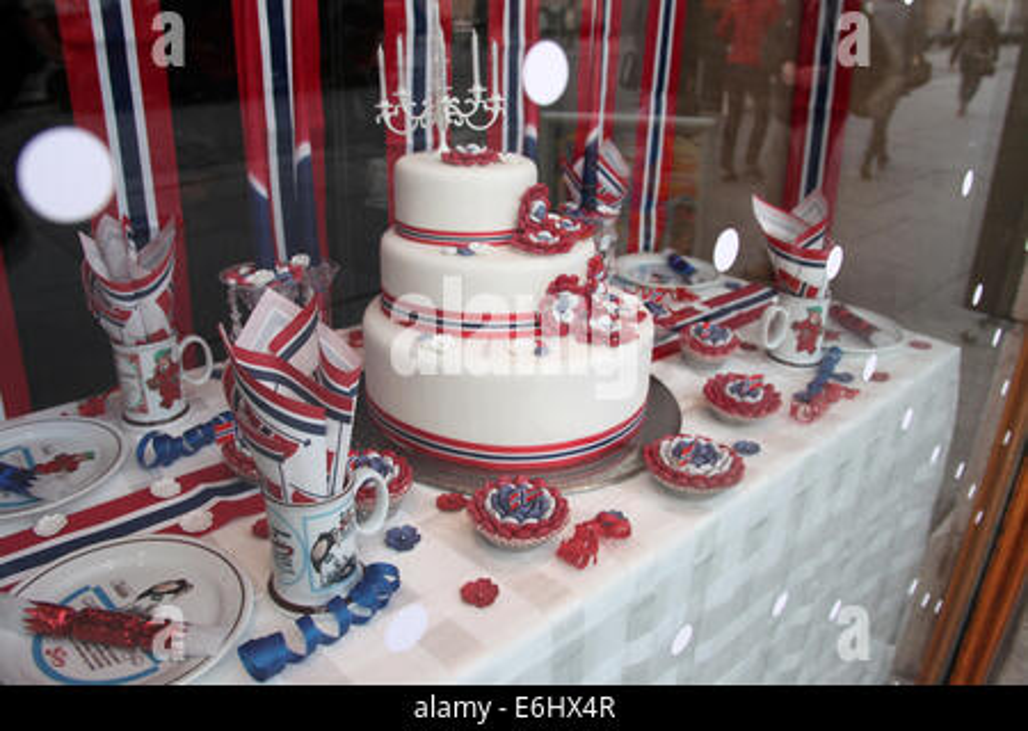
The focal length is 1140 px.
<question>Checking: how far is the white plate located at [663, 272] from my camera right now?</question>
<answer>156.8 centimetres</answer>
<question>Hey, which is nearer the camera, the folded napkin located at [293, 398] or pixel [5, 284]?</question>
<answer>The folded napkin located at [293, 398]</answer>
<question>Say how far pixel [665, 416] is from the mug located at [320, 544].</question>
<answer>43.9 centimetres</answer>
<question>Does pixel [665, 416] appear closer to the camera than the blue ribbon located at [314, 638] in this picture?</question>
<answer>No</answer>
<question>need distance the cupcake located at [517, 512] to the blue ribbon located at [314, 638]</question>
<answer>19.5 centimetres</answer>
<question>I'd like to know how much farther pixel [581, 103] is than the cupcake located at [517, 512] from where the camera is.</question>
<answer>64.4 centimetres</answer>
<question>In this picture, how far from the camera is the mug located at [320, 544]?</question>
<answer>83.3 centimetres</answer>
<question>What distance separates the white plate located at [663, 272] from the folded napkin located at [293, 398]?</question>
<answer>86.1 centimetres</answer>
